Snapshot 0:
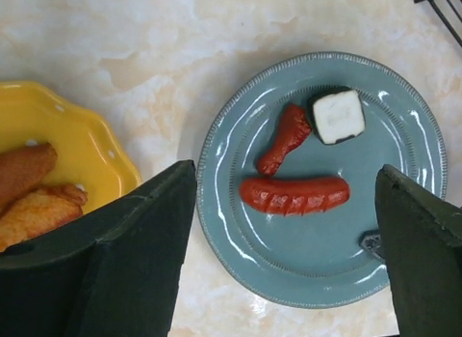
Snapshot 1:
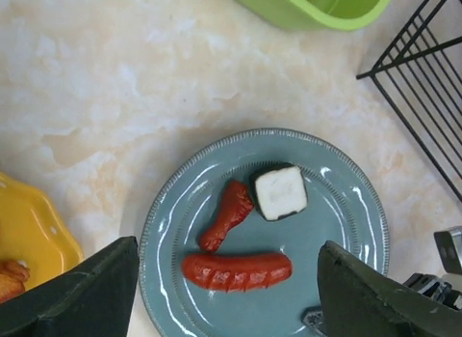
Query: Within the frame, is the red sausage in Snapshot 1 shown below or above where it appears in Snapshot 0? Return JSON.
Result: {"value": "below"}
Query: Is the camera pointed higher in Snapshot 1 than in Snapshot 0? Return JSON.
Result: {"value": "yes"}
